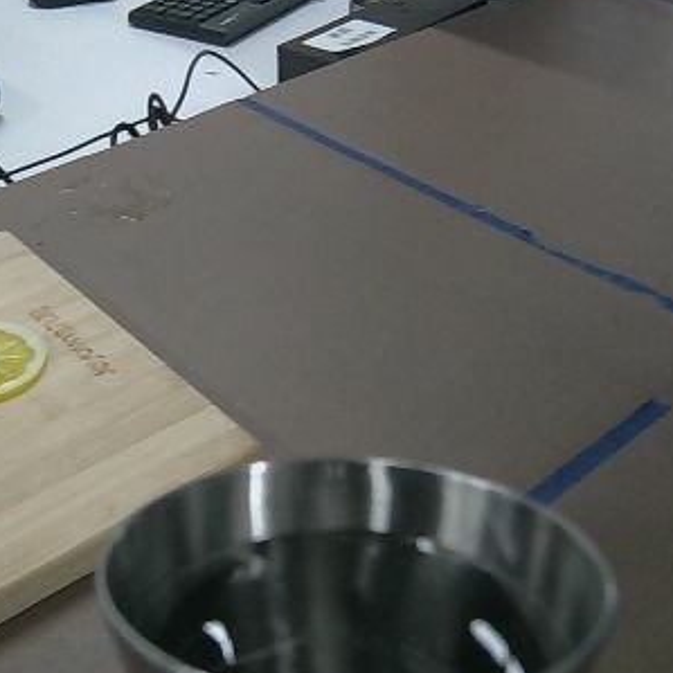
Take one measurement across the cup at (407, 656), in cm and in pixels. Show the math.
Actual size ≈ 4.1 cm
Opposite edges: (122, 656), (595, 656)
Size in pixels = 595 − 122 = 473 px
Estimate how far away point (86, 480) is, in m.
0.426
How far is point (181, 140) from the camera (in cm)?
71.7
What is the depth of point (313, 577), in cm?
12.7
